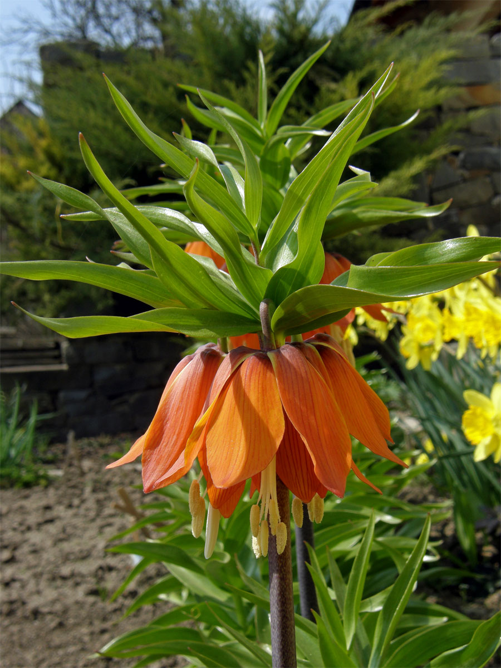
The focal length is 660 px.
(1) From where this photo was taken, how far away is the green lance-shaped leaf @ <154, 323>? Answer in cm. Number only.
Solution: 24.7
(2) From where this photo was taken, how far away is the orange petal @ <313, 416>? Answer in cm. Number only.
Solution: 24.8
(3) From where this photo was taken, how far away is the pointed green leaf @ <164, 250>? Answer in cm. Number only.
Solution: 24.9
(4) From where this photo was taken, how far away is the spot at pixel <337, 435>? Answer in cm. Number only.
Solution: 24.9
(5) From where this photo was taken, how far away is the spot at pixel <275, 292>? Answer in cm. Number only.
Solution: 27.1
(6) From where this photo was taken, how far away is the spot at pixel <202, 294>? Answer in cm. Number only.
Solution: 26.4
